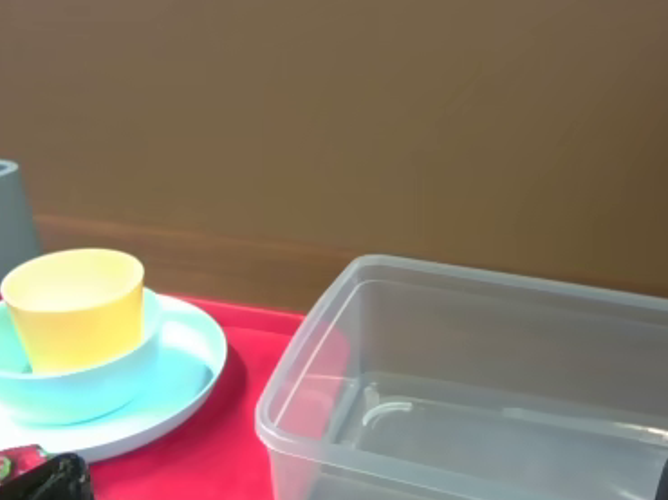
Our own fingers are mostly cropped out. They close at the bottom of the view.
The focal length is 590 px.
1. Is the bowl near (47, 398) sitting left or right of the fingertips?
Left.
2. how far ahead along the gripper direction is the bowl near (47, 398)
19.2 cm.
